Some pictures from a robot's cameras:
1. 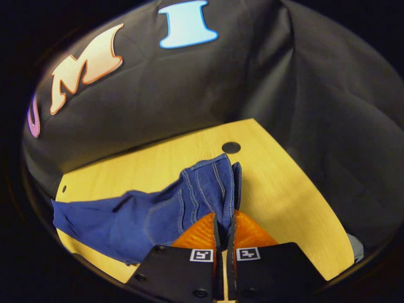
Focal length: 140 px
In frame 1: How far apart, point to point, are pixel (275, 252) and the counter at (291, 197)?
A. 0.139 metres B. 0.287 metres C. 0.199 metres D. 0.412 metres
C
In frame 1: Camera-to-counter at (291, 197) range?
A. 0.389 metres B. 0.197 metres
B
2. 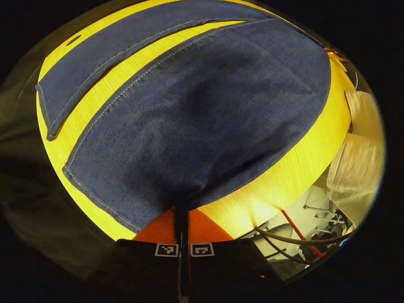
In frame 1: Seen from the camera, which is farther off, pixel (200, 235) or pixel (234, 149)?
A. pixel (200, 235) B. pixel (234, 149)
B
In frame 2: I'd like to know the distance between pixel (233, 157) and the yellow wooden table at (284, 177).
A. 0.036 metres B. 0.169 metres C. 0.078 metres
C
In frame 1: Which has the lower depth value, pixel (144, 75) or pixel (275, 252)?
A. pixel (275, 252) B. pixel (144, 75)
A
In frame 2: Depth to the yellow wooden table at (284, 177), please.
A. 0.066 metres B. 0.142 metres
B
